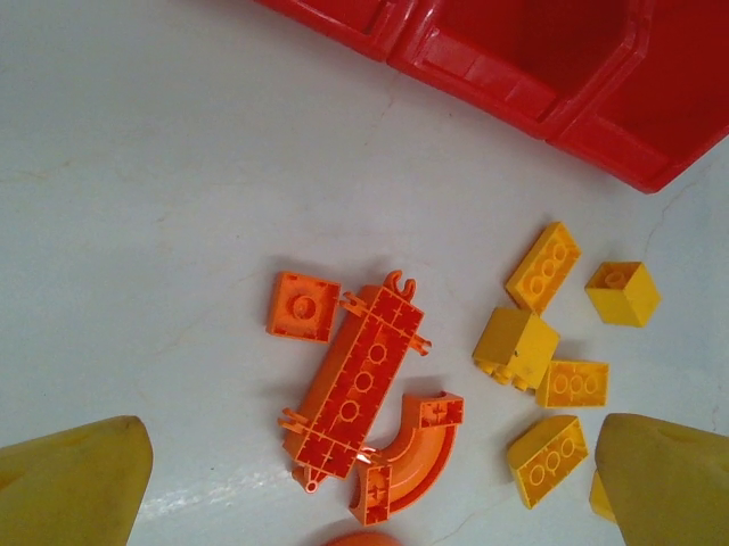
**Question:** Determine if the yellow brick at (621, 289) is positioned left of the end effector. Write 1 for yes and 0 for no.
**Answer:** 0

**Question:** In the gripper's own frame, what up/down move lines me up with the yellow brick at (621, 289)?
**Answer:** 7.6 centimetres down

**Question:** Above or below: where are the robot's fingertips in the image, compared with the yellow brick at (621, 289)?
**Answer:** below

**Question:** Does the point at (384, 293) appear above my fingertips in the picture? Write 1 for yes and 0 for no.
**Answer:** 1

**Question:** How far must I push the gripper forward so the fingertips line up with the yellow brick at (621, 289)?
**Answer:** approximately 21.3 centimetres

